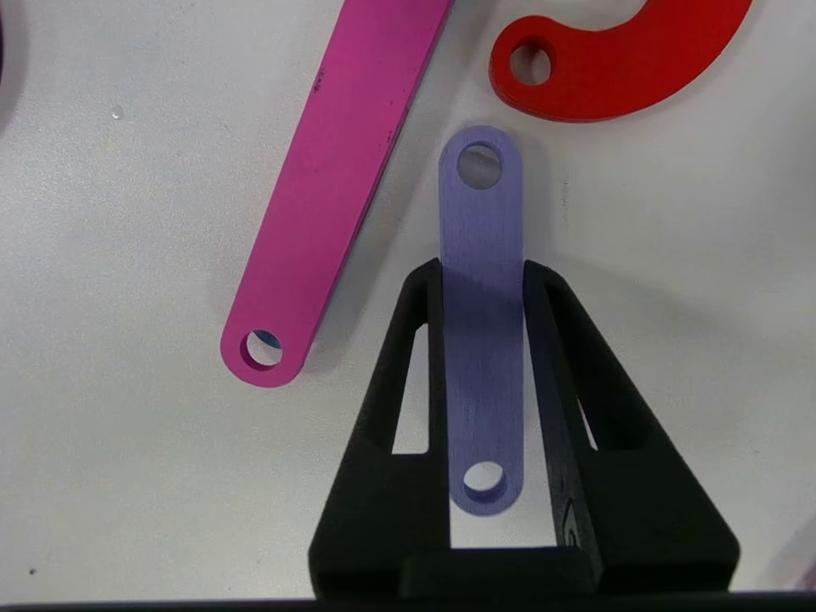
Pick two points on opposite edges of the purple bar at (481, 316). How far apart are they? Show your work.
Physical span ≈ 8.9 cm
Edge pixels: (481, 126), (481, 516)
Span in pixels = 516 − 126 = 390 px
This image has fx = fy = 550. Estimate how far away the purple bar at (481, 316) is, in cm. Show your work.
Distance from the camera = focal length × physical span ÷ span in pixels = 550 × 8.9 ÷ 390 = 12.6 cm
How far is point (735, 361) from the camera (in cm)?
13.4
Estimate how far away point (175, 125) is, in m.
0.127
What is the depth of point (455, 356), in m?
0.122
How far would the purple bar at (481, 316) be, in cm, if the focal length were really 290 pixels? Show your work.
Distance from the camera = focal length × physical span ÷ span in pixels = 290 × 8.9 ÷ 390 = 6.6 cm
